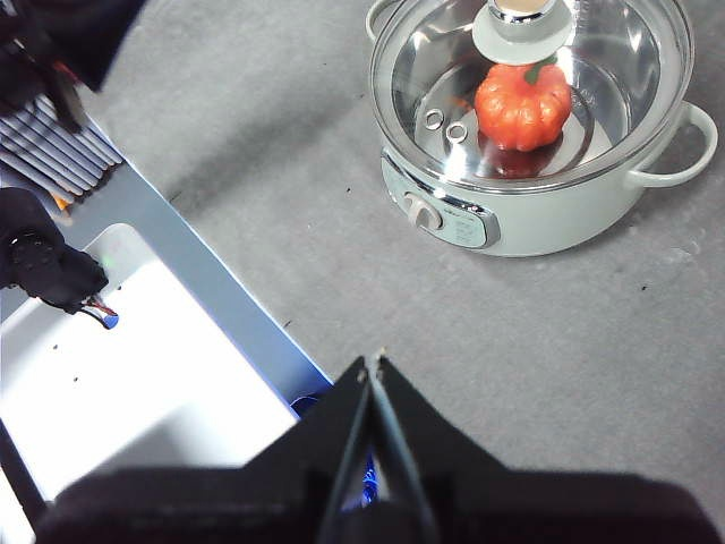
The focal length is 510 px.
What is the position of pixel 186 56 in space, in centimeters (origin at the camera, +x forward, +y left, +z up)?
(67.7, 24.4, 28.3)

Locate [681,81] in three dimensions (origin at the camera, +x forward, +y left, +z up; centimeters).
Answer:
(35.9, -21.7, 13.3)

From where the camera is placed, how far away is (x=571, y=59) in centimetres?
45.9

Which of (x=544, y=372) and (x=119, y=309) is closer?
(x=544, y=372)

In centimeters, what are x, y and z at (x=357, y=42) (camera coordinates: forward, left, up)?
(62.3, 1.7, 27.7)

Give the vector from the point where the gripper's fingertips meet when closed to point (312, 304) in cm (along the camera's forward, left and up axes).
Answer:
(37.6, 5.9, -0.8)

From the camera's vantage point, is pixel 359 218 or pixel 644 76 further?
pixel 359 218

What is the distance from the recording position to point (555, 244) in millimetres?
432

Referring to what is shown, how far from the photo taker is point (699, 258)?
44.7 centimetres

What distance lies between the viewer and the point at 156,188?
60.5 centimetres

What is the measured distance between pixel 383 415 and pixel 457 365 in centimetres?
36.8

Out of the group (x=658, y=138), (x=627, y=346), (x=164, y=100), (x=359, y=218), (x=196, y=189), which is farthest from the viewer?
(x=164, y=100)

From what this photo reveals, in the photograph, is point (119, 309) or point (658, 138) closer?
point (658, 138)

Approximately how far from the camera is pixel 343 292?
50.7cm

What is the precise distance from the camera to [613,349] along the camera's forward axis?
0.435m

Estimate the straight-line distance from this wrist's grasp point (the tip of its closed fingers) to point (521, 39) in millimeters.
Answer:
309

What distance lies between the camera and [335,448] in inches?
3.32

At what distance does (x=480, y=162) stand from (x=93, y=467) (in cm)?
47.0

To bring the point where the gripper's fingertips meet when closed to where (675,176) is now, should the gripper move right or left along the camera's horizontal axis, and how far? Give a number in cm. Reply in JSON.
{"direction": "right", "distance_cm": 20.8}

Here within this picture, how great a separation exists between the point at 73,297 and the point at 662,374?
566 mm

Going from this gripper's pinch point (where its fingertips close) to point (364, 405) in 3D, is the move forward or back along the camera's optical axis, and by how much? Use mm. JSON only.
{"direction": "back", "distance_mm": 27}

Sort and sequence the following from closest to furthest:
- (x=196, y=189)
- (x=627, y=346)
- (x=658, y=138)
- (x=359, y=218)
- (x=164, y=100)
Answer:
(x=658, y=138) → (x=627, y=346) → (x=359, y=218) → (x=196, y=189) → (x=164, y=100)

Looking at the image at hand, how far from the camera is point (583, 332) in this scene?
1.459ft

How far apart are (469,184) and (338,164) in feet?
0.749

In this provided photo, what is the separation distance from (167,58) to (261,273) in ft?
1.175

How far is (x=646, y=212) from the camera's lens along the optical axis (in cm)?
47.1

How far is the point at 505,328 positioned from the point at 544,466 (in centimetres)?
11.8
